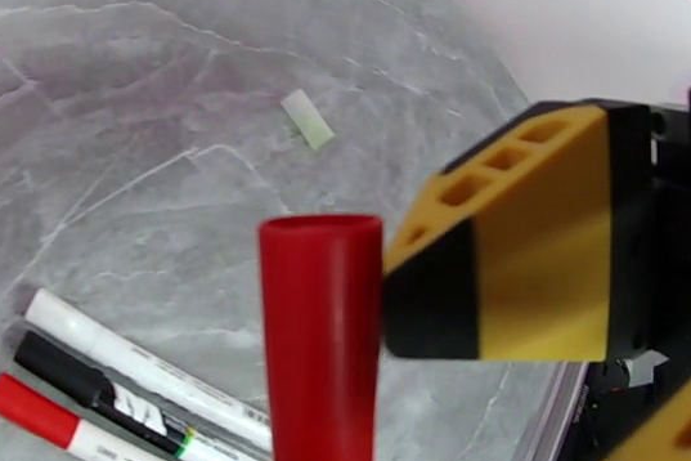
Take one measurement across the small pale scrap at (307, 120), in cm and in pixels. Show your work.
Actual span ~ 3.8 cm
Endpoints: (289, 94), (324, 144)
Span in pixels = sqrt((324 - 289)**2 + (144 - 94)**2) = 61 px
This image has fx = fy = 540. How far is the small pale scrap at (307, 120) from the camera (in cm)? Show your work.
Distance from the camera = focal length * actual span / span in pixels = 540 * 3.8 / 61 = 33.6 cm
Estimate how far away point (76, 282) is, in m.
0.218
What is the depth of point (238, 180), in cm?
28.3
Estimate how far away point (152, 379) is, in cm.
21.5
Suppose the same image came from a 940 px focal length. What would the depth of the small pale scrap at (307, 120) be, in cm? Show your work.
Distance from the camera = focal length * actual span / span in pixels = 940 * 3.8 / 61 = 58.6 cm
